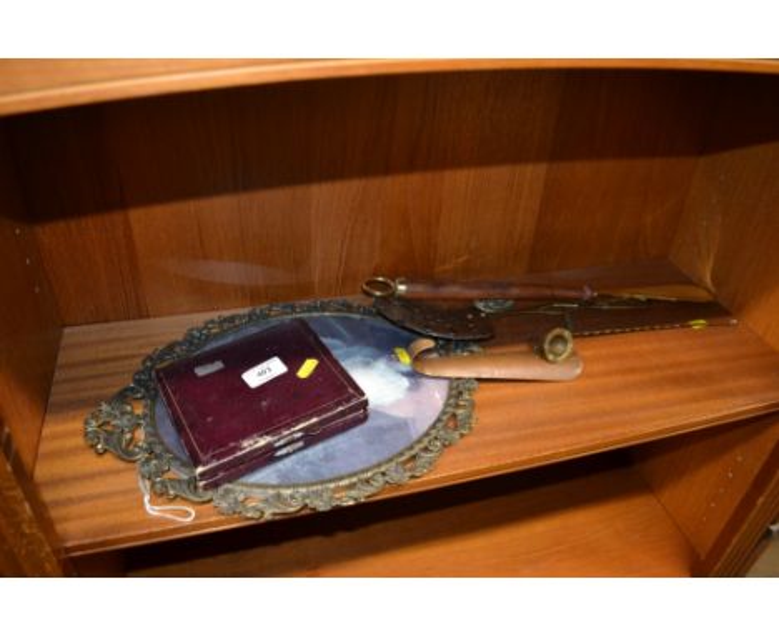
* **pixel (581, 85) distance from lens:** 94.7 cm.
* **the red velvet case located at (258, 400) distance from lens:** 83.3 cm.
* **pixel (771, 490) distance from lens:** 101.0 cm.
